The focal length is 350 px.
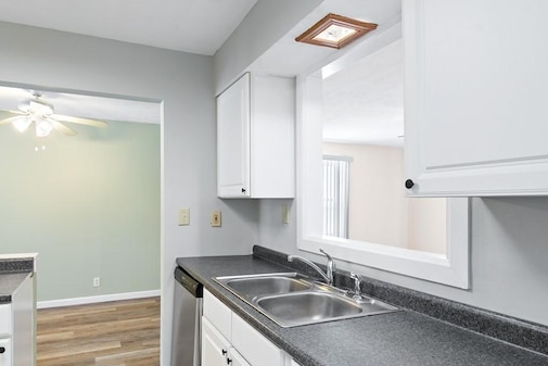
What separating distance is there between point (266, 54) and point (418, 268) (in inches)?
48.9

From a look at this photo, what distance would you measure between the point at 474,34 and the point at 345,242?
1149 millimetres

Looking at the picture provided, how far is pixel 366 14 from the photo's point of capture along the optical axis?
145cm

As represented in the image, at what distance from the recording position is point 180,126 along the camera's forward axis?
2447mm

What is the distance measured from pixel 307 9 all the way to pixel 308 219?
1.10 metres

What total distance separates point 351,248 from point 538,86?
107 cm

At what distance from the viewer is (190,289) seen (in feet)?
6.43

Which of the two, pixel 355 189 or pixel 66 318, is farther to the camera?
pixel 355 189

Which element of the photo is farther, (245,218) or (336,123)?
(336,123)

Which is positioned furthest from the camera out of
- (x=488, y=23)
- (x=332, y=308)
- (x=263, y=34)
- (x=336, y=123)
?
(x=336, y=123)

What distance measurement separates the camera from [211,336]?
164cm

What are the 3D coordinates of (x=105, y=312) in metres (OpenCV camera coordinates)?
(-1.92, 1.47, 3.76)

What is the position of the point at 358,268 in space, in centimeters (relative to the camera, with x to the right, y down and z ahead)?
(39, 40, 161)

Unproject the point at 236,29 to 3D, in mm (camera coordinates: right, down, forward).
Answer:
(-239, -936, 2166)

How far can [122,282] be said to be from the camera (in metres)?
4.24

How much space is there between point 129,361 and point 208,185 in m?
1.57

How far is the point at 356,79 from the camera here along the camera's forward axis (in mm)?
2894

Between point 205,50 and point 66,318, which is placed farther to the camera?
point 66,318

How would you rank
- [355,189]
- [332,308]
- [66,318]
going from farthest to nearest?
[355,189] > [66,318] > [332,308]

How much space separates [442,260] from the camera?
4.07ft

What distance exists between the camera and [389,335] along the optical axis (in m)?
1.06

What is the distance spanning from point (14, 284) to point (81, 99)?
2.19 meters

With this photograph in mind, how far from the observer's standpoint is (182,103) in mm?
2466
